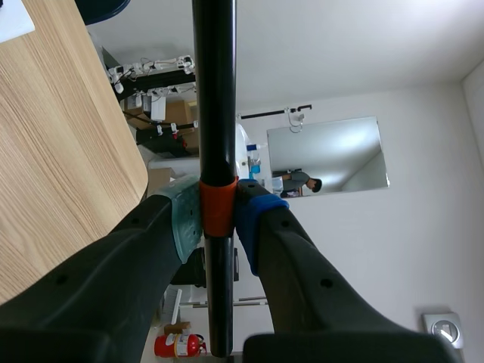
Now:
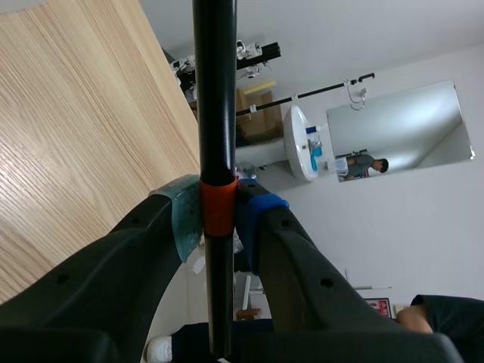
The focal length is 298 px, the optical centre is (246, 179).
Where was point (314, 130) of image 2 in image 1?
[254, 148]
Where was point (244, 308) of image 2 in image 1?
[173, 322]
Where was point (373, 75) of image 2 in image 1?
[310, 106]
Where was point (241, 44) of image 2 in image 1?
[190, 60]
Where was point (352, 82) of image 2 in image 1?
[291, 110]
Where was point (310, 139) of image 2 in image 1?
[250, 156]
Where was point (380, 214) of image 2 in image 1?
[310, 231]
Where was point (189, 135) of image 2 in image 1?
[129, 165]
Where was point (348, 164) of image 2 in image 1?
[283, 182]
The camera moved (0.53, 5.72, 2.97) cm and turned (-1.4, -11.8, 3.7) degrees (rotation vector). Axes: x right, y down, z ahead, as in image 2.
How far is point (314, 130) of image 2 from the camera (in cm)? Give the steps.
Same point in image 1: (254, 148)
Lens distortion: small
Corrected for the turn = (254, 148) rotated by (1.4, 11.8, -3.7) degrees = (314, 137)
Shift in y = 137 - 130 = 7 px, too small to triangulate
Depth by eye: about 256.1 cm
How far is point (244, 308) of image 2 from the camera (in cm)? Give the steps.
Same point in image 1: (173, 322)
Lens distortion: small
Corrected for the turn = (173, 322) rotated by (1.4, 11.8, -3.7) degrees = (245, 312)
Shift in y = 312 - 308 = 4 px, too small to triangulate
Depth by eye: about 257.6 cm
